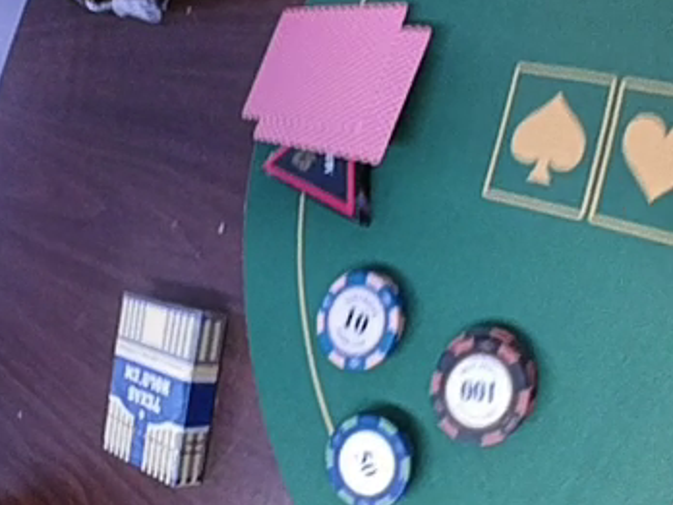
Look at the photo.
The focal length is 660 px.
* **the spot at pixel 507,490 range from camera:** 0.232 m
* **the spot at pixel 579,401 depth:** 0.222 m
* **nearest pick (the spot at pixel 47,180, the spot at pixel 250,118):** The spot at pixel 250,118
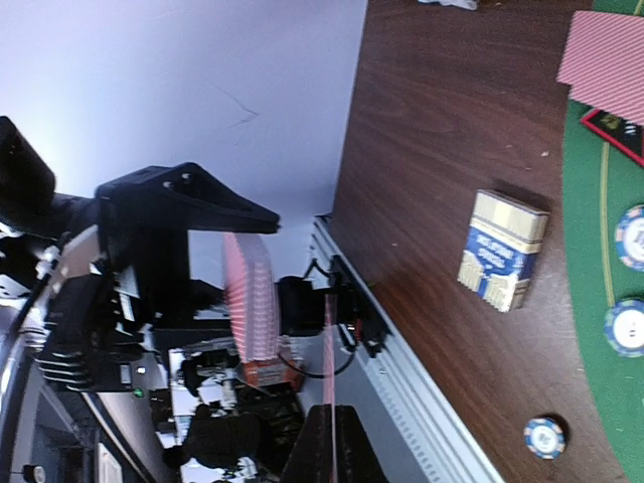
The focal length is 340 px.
* **the spot at pixel 289,128 range from camera:** 0.586 m
* **the spot at pixel 380,370 depth:** 0.492 m
* **nearest pick (the spot at pixel 158,230, the spot at pixel 94,176):** The spot at pixel 158,230
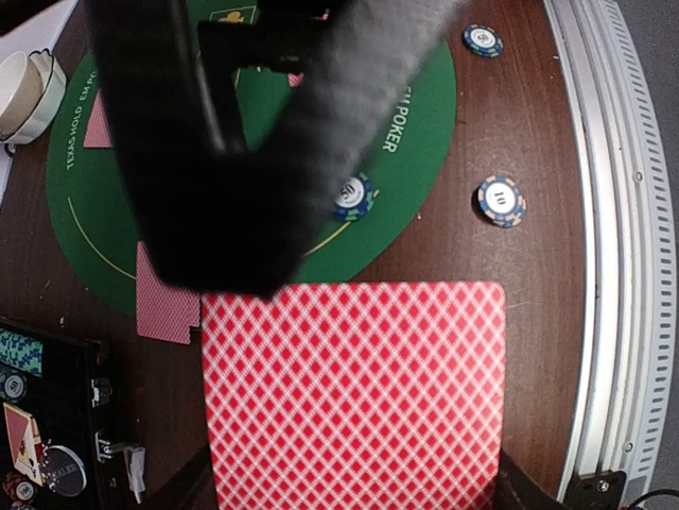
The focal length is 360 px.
* **the spot at pixel 519,64 range from camera:** 0.301 m
* **the spot at pixel 568,226 depth:** 0.282 m
* **nearest pick (the spot at pixel 389,97, the spot at pixel 382,305):** The spot at pixel 389,97
